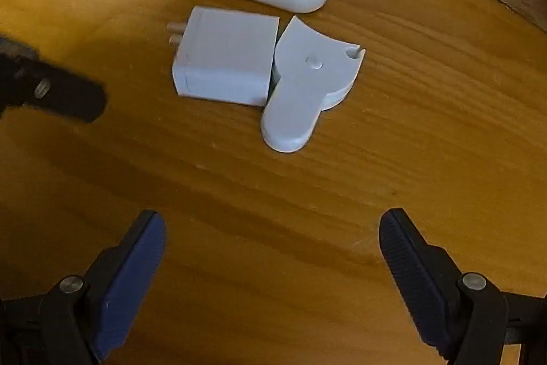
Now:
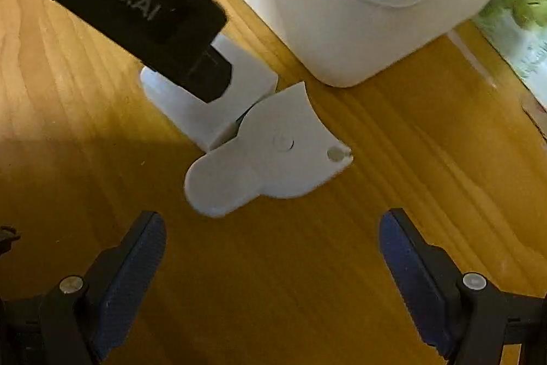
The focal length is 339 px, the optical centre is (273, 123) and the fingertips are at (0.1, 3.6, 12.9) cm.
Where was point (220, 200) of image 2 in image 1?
[300, 130]
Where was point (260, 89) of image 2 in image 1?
[272, 34]
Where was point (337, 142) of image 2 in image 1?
[347, 45]
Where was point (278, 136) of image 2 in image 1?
[309, 60]
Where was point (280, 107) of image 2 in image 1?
[295, 39]
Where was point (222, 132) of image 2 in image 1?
[269, 80]
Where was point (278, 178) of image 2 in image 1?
[327, 92]
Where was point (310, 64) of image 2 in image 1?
[283, 3]
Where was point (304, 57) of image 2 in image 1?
[275, 0]
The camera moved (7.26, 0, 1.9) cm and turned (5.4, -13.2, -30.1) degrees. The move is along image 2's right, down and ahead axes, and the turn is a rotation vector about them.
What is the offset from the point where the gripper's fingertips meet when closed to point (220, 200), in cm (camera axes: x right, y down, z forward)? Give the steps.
Same point in image 1: (300, 130)
Lens distortion: small
With the camera's turn undone = (300, 130) rotated by (-5.4, 13.2, 30.1) degrees = (362, 196)
Parallax in x = 362 - 220 = 142 px
Pixels from centre = 362 - 273 = 89 px
Depth = (focal length * move right - pixels from centre * move ahead) / parallax = (339 * 7.26 - 89 * 1.9) / 142 = (2461.14 - 169.1) / 142 = 2292.04 / 142 = 16.1 cm
Right of the camera = (x - centre x) * depth / focal length = (220 - 273) * 16.1 / 339 = -2.5 cm
Down from the camera = (y - centre y) * depth / focal length = (200 - 123) * 16.1 / 339 = 3.7 cm
From the fingertips = (right, down, depth) - fingertips = (-2.5, 3.7, 16.1) - (0.1, 3.6, 12.9) = (-2.6, 0.1, 3.2) cm
Between the fingers? no
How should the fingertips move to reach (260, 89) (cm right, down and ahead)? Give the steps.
Same point in image 1: (272, 34)
Lens distortion: small
With the camera's turn undone = (272, 34) rotated by (-5.4, 13.2, 30.1) degrees = (385, 95)
Parallax in x = 385 - 260 = 125 px
Pixels from centre = 385 - 273 = 112 px
Depth = (focal length * move right - pixels from centre * move ahead) / parallax = (339 * 7.26 - 112 * 1.9) / 125 = (2461.14 - 212.8) / 125 = 2248.34 / 125 = 18.0 cm
Right of the camera = (x - centre x) * depth / focal length = (260 - 273) * 18.0 / 339 = -0.7 cm
Down from the camera = (y - centre y) * depth / focal length = (89 - 123) * 18.0 / 339 = -1.8 cm
From the fingertips = (right, down, depth) - fingertips = (-0.7, -1.8, 18.0) - (0.1, 3.6, 12.9) = (-0.8, -5.4, 5.1) cm
Between the fingers? no
